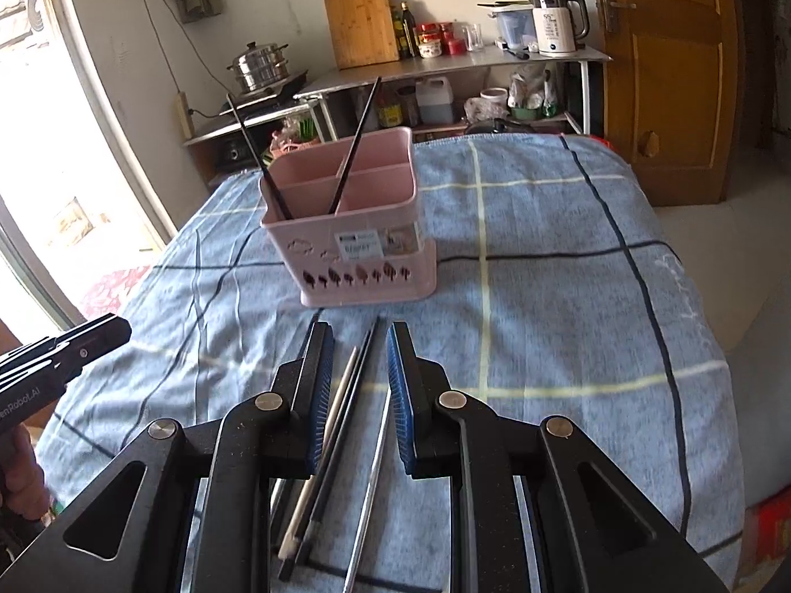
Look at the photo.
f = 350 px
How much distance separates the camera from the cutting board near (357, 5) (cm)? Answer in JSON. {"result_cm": 133.8}
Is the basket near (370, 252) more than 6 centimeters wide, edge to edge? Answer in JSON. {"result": true}
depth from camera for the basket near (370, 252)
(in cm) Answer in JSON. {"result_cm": 32.2}
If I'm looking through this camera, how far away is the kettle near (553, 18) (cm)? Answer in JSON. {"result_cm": 85.3}
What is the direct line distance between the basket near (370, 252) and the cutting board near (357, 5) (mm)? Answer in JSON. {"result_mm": 1502}
